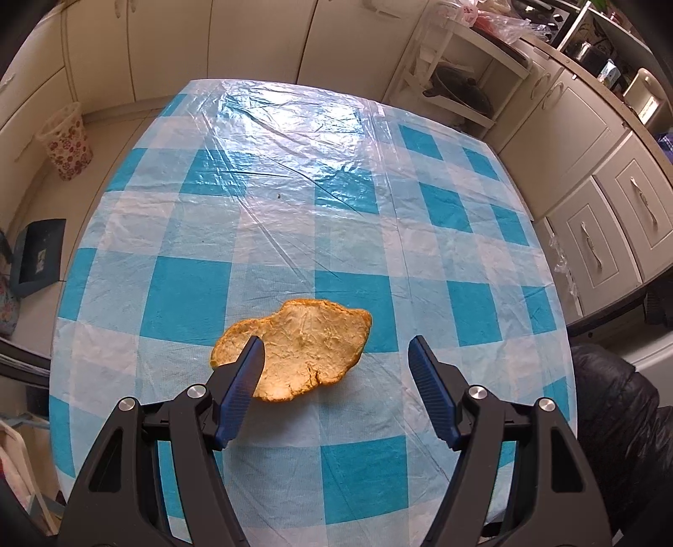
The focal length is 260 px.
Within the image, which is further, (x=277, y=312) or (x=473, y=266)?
(x=473, y=266)

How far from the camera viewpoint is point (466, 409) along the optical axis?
6.9 cm

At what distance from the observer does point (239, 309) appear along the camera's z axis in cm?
14.6

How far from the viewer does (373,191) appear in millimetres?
221

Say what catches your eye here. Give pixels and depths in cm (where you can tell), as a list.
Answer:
- dark jacket [622, 424]
- flowered wastebasket [67, 141]
- large orange peel [303, 347]: 13.2 cm

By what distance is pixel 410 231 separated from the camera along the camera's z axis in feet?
0.691

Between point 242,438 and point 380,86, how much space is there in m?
1.131

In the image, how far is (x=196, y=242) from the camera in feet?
0.512

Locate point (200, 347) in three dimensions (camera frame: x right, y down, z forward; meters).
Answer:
(-0.077, 0.042, 0.129)

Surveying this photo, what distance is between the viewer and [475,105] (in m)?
0.705

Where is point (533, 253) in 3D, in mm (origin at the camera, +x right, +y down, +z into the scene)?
(250, -25, 257)

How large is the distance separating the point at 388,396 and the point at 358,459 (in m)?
0.044

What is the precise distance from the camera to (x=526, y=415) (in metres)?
0.062

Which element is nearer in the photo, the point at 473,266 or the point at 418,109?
the point at 473,266

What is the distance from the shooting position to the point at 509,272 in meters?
0.228

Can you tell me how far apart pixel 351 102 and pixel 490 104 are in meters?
0.842

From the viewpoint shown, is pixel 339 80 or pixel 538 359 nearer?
pixel 538 359

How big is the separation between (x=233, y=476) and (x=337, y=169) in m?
0.244
